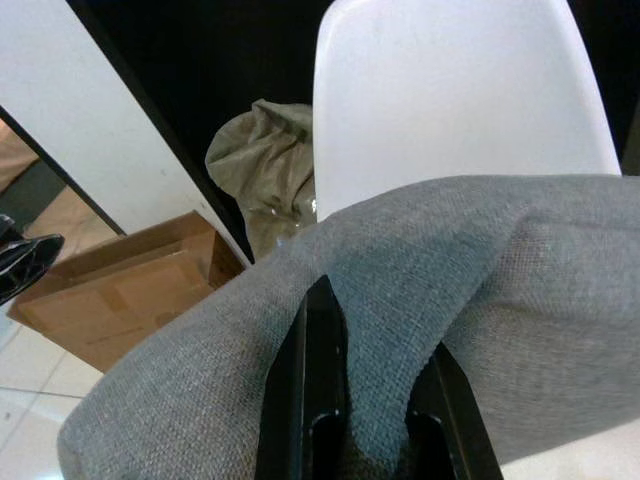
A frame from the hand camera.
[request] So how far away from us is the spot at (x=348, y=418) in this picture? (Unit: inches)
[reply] Around 3 in
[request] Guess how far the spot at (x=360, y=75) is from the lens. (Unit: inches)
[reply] Around 20 in
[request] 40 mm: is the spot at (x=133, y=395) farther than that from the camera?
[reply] Yes
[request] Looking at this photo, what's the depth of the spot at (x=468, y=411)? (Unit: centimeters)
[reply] Around 7 cm
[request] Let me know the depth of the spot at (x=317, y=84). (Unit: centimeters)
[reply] Around 52 cm
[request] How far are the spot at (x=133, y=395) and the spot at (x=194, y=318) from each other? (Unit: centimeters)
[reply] Around 3 cm
